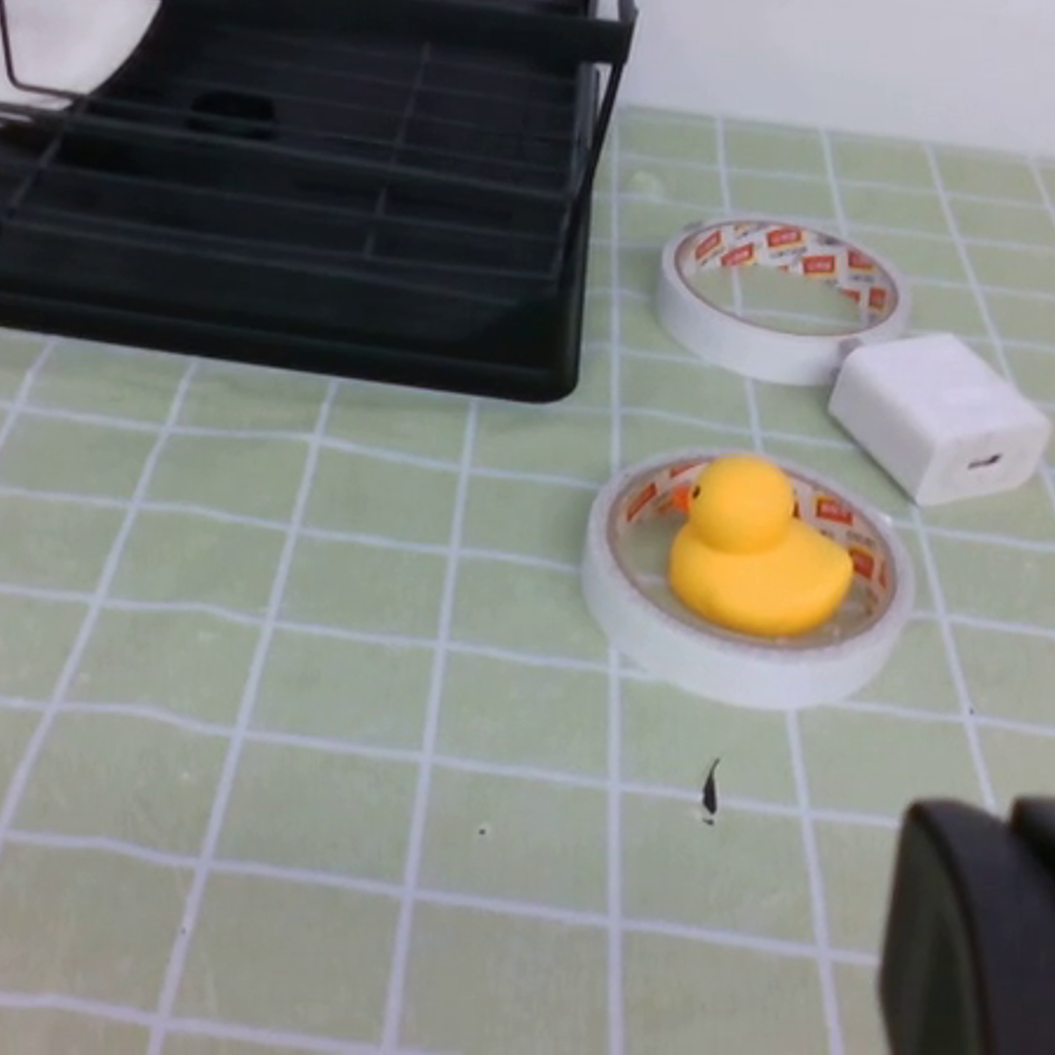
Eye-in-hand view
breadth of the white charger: 6.8 cm
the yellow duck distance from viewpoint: 40.6 cm
